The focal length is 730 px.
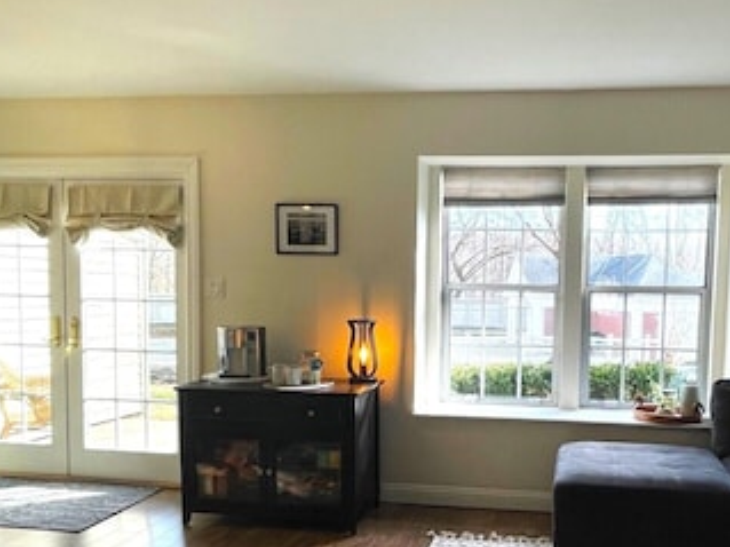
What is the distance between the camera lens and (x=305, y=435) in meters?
3.90

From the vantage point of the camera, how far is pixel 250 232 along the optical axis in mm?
4558

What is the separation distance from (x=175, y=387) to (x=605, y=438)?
250 centimetres

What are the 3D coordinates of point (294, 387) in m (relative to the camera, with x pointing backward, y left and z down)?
(-3.95, 0.36, 0.62)

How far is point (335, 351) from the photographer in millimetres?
4398

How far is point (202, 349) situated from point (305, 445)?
42.5 inches

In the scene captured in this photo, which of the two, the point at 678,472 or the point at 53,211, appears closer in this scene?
the point at 678,472

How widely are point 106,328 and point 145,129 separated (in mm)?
1247

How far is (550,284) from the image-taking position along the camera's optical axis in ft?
14.2

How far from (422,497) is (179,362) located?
5.61 ft

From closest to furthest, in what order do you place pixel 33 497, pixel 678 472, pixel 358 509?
1. pixel 678 472
2. pixel 358 509
3. pixel 33 497

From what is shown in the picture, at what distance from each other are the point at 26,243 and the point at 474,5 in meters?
3.46

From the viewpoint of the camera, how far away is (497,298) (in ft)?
14.6

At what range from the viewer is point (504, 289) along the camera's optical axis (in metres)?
4.42

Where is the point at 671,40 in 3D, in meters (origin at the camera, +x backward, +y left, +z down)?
(-3.09, -1.33, -1.00)

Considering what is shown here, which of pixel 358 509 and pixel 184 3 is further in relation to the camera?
pixel 358 509

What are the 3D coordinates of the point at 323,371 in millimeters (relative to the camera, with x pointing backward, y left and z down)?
(-4389, 225, 593)

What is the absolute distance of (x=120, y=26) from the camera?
3427mm

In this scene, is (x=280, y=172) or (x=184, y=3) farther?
(x=280, y=172)

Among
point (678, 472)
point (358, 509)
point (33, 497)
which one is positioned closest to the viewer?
point (678, 472)

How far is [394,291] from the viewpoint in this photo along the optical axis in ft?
14.1

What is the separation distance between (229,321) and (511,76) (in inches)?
85.8

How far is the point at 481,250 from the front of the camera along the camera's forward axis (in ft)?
14.7
